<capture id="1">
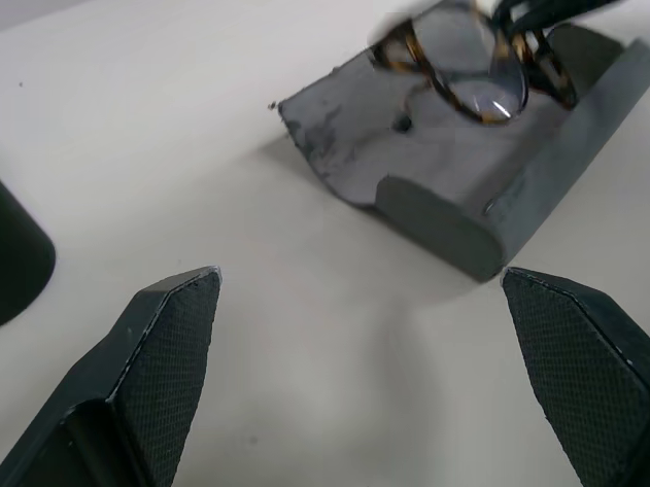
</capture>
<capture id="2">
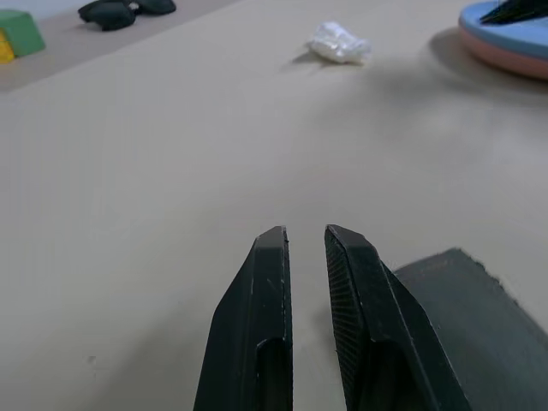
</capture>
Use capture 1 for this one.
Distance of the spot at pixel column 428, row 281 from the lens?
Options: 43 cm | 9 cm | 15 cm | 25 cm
15 cm
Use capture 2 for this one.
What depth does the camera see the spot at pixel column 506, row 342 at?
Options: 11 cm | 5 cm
11 cm
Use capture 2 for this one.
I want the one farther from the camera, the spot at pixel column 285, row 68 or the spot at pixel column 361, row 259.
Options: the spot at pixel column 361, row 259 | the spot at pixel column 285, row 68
the spot at pixel column 285, row 68
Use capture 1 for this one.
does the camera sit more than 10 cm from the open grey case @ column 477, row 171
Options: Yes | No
Yes
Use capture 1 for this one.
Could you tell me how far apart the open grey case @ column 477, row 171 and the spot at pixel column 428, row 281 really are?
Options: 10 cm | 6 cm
6 cm
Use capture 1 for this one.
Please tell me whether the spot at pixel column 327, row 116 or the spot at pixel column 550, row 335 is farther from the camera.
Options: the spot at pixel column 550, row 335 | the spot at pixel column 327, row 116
the spot at pixel column 327, row 116
